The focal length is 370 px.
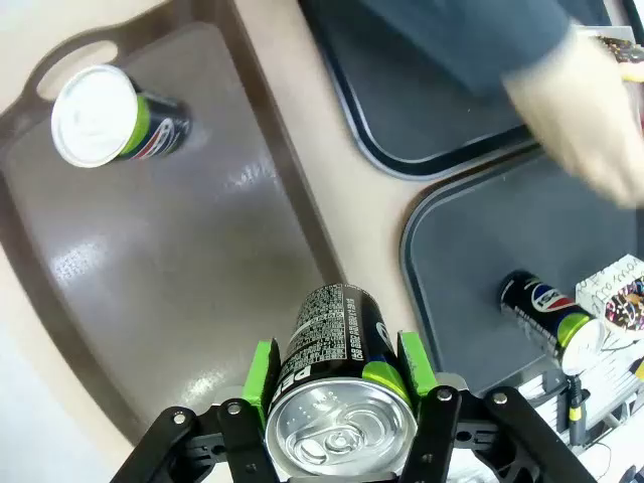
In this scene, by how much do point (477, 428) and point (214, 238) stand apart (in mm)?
248

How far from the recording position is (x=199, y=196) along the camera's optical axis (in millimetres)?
282

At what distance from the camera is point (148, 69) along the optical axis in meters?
0.25

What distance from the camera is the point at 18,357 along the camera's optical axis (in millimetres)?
310

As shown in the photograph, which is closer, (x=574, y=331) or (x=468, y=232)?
(x=574, y=331)

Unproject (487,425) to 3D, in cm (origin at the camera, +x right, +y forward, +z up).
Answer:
(5.0, 9.4, -5.4)

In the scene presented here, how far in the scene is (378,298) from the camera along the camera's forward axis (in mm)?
328

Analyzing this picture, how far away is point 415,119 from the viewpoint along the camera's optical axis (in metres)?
0.28

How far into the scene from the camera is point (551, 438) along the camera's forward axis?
0.08m

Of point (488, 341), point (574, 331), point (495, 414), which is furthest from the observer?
point (488, 341)

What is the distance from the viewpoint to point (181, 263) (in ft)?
0.97

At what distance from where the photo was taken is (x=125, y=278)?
0.967ft

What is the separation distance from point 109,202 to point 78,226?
0.134ft

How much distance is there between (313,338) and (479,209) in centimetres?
24.2

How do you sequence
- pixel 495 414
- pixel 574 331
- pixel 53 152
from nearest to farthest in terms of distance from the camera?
1. pixel 495 414
2. pixel 574 331
3. pixel 53 152

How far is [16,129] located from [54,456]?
17.76 inches

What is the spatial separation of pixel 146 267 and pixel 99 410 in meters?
0.21

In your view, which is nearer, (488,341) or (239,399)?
(239,399)

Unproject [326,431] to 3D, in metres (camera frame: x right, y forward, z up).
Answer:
(0.001, 0.106, -0.059)

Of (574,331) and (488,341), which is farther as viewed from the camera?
(488,341)

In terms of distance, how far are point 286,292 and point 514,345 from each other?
0.27m

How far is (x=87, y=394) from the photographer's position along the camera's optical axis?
13.02 inches

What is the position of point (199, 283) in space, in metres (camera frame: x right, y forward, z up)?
(-0.106, 0.303, -0.032)
